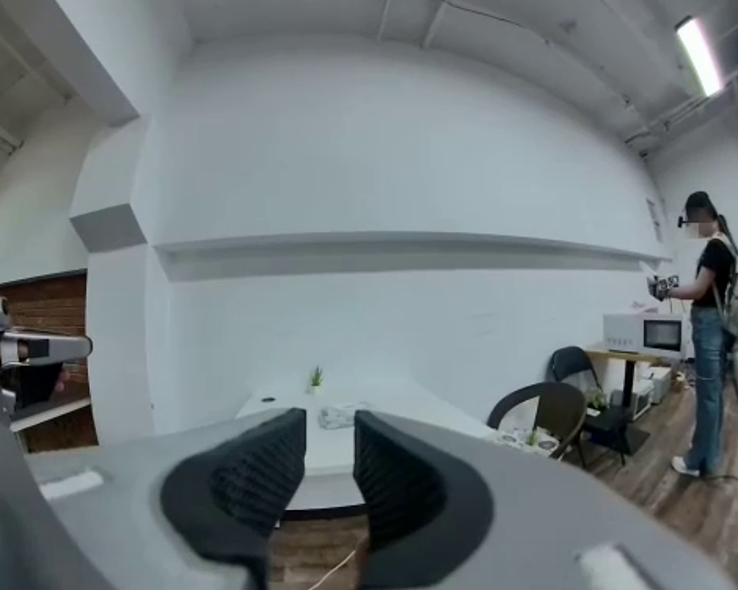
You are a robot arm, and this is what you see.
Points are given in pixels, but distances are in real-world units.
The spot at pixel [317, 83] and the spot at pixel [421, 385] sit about 1804 mm from each other.
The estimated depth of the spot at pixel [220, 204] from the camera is 902 mm.
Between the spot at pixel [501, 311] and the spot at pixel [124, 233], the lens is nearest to the spot at pixel [124, 233].
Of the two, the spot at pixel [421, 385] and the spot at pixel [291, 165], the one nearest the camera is the spot at pixel [291, 165].
